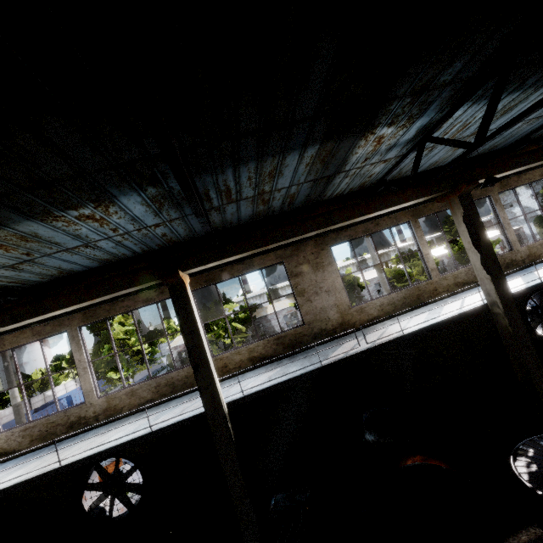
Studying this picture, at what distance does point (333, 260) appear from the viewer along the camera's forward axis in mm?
10930

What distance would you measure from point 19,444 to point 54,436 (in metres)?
1.08

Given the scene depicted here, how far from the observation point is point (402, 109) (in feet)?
21.1

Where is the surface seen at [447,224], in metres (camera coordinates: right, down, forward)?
(20.02, -5.35, 30.88)

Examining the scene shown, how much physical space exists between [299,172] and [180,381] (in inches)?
323

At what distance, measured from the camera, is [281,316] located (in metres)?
31.8

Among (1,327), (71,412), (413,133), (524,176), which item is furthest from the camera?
(524,176)

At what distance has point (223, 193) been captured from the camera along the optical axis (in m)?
7.55

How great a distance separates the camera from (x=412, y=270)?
100.0 feet

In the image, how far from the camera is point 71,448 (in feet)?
26.5

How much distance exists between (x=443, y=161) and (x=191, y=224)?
421 inches

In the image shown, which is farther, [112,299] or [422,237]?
[422,237]

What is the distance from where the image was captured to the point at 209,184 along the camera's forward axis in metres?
6.84

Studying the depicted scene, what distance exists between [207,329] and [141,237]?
1631 cm

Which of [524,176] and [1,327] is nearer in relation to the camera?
[1,327]

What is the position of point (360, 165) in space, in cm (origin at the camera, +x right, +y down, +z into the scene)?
(291, -347, 891)

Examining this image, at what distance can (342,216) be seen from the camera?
792cm

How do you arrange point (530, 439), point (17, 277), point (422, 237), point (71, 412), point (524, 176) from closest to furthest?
point (530, 439) < point (17, 277) < point (71, 412) < point (422, 237) < point (524, 176)

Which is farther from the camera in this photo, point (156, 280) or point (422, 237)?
point (422, 237)

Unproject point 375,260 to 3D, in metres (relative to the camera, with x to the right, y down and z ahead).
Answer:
(6.08, -0.67, 15.89)

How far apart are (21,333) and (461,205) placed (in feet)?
49.8

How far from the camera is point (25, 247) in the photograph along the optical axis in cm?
685

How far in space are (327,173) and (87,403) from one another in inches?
441
